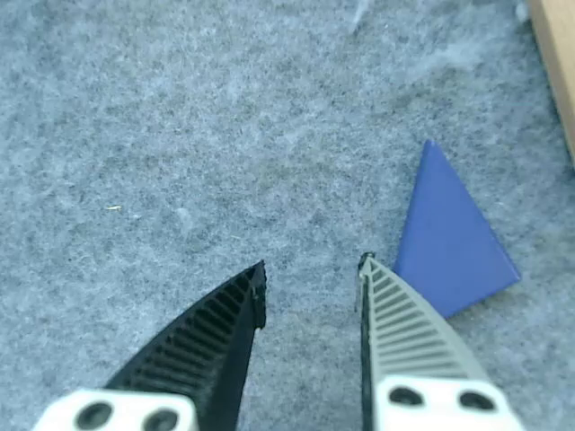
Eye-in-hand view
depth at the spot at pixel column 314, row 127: 124 mm.
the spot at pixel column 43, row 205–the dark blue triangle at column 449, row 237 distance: 136 mm.
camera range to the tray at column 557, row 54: 103 mm.
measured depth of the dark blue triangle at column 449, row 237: 115 mm.
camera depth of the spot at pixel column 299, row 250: 132 mm.
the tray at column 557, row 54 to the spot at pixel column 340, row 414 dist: 127 mm.
